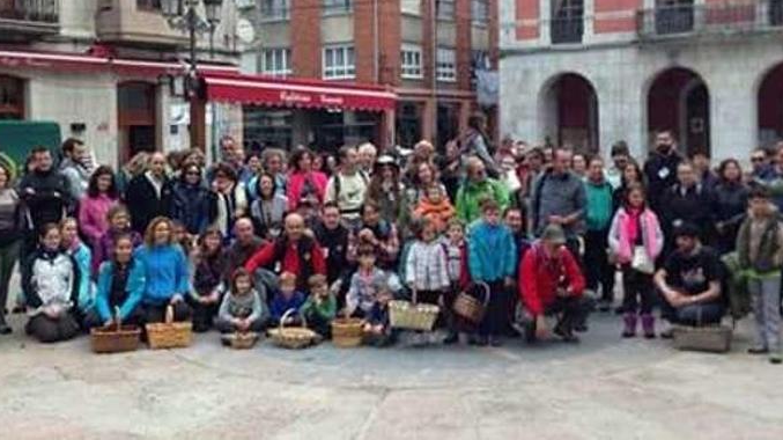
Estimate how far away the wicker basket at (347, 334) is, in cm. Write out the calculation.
Endpoints: (331, 332), (363, 332)
True size ≈ 30.5 cm
Size in pixels = 363 - 331 = 32 px
Focal length ≈ 1110 px
Depth = focal length · true size / size in pixels = 1110 · 30.5 / 32 = 1058.0 cm
